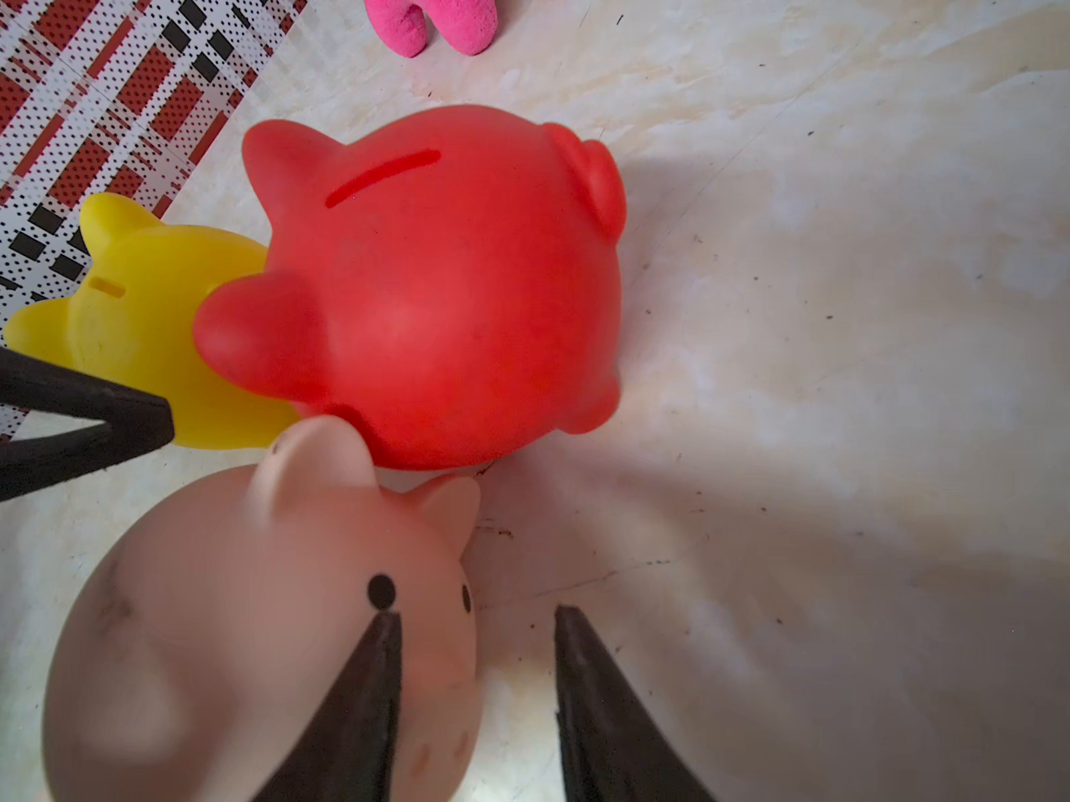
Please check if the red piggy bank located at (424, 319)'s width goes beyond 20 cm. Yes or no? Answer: no
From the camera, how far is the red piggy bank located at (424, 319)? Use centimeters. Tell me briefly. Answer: Roughly 10.6 cm from the viewpoint.
